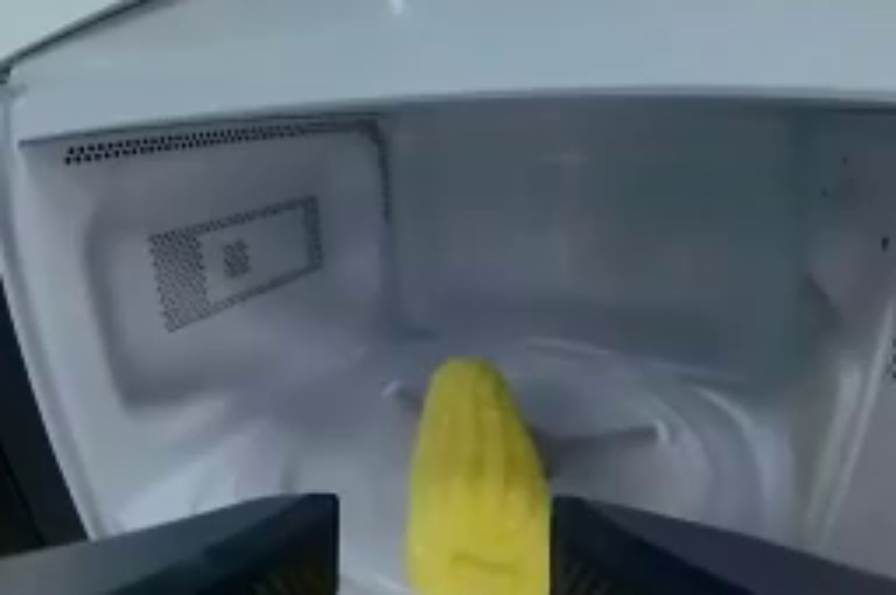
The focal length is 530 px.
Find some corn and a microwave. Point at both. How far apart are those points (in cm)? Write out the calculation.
Corn: at (474, 484), depth: about 16.3 cm
Microwave: at (554, 1), depth: about 7.4 cm
Offset across the image: about 11.4 cm
Depth offset = 16.3 - 7.4 = 8.9 cm
Straight-line distance = sqrt(offset across the image^2 + depth offset^2) = sqrt(11.4^2 + 8.9^2) = 14.5 cm
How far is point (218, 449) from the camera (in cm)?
27.1
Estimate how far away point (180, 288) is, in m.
0.278
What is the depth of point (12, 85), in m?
0.164
